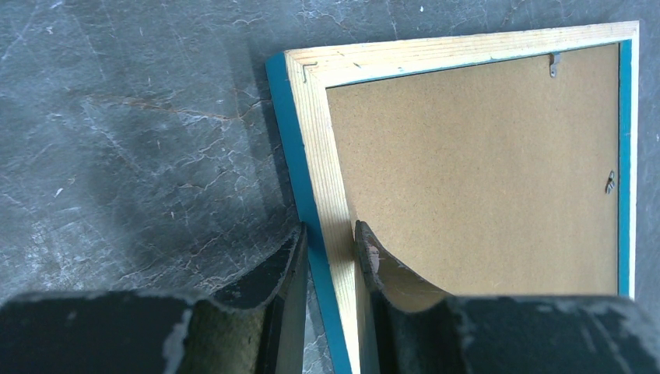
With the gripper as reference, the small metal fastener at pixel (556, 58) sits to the right.
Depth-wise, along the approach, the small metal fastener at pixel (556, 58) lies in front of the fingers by 0.14 metres.
